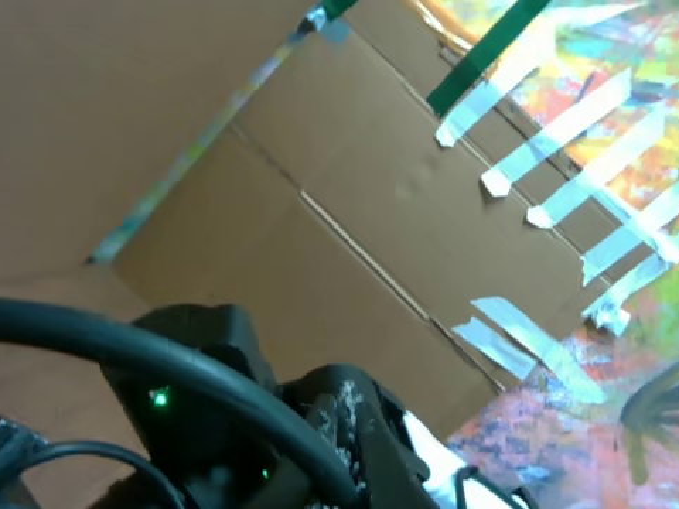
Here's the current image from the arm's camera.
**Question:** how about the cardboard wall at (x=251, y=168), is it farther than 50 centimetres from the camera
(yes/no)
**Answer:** Yes.

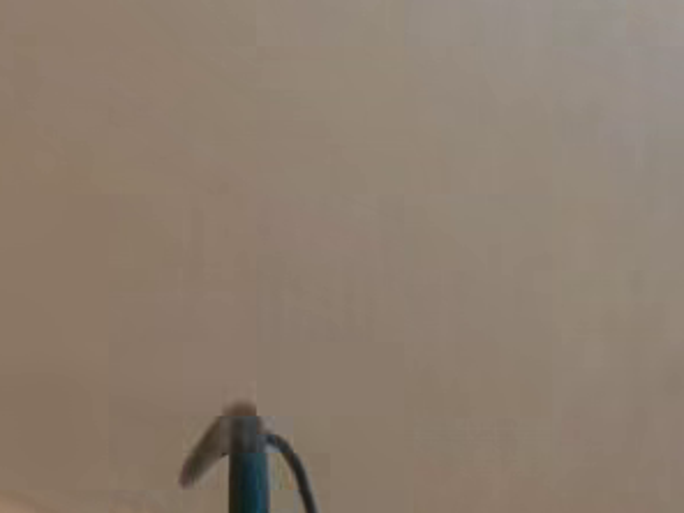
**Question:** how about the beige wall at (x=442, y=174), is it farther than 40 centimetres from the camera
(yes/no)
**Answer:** Yes.

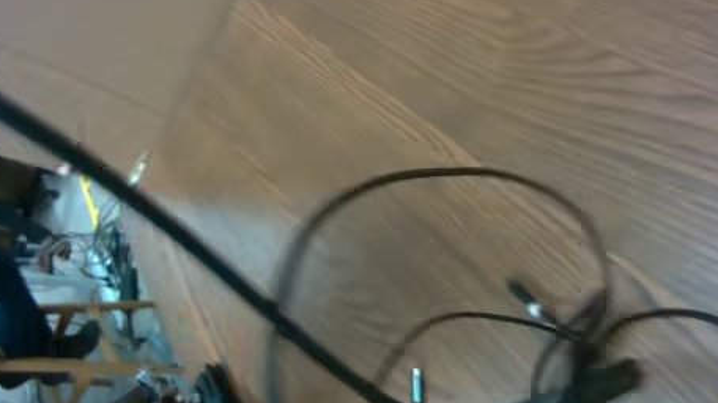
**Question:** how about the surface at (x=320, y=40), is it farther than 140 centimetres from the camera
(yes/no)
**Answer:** No.

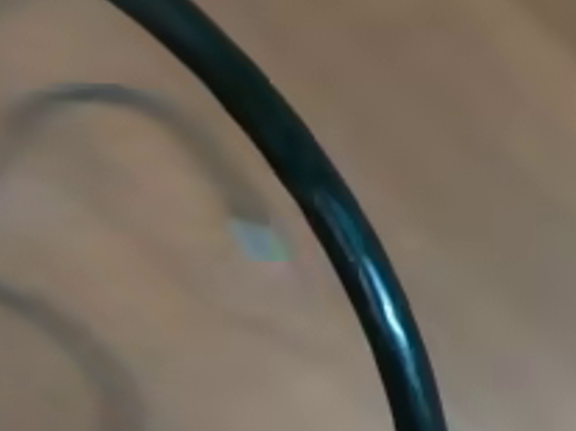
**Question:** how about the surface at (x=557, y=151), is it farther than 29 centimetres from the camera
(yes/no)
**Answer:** Yes.

